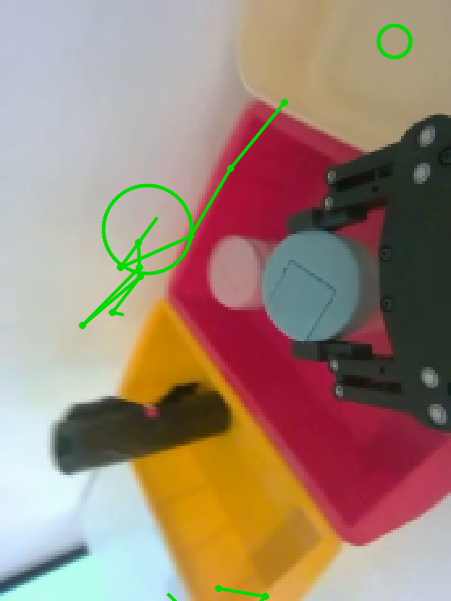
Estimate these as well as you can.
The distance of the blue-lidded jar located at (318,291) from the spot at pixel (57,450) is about 24.1 cm.
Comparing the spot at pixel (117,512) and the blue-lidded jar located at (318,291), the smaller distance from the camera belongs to the blue-lidded jar located at (318,291).
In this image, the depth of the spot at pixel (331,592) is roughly 28.8 cm.
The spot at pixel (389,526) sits 18.9 cm from the camera.
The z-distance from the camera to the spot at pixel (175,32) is 28.6 cm.
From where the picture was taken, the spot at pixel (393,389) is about 12.9 cm away.
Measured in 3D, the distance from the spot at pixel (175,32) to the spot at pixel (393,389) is 30.3 cm.
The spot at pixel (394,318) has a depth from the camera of 11.2 cm.
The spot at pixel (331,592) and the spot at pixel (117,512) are 37.0 cm apart.
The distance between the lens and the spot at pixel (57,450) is 28.1 cm.
